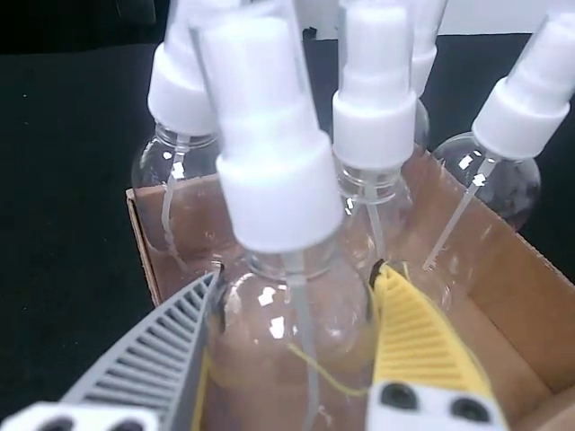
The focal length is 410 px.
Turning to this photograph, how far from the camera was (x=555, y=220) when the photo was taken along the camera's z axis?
26.1 centimetres

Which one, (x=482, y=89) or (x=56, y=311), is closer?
(x=56, y=311)

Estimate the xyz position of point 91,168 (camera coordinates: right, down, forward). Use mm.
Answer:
(-112, -25, 249)

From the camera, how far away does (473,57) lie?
15.75 inches

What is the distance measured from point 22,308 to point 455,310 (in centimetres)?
21.0

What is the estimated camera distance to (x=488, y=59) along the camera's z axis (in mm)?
401

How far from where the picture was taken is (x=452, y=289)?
221 mm

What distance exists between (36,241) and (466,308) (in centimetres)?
22.6

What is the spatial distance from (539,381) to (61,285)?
23.0cm

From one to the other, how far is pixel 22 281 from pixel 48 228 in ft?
0.11

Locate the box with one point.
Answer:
[147, 260]

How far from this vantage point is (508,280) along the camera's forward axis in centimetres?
19.7

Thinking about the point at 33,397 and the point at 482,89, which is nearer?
the point at 33,397

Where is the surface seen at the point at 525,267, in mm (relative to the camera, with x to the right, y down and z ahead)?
(114, 26, 188)

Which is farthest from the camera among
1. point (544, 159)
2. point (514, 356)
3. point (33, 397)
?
point (544, 159)

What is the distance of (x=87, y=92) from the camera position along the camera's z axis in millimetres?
300

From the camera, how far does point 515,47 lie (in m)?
0.43

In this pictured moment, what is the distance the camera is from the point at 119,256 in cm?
21.0
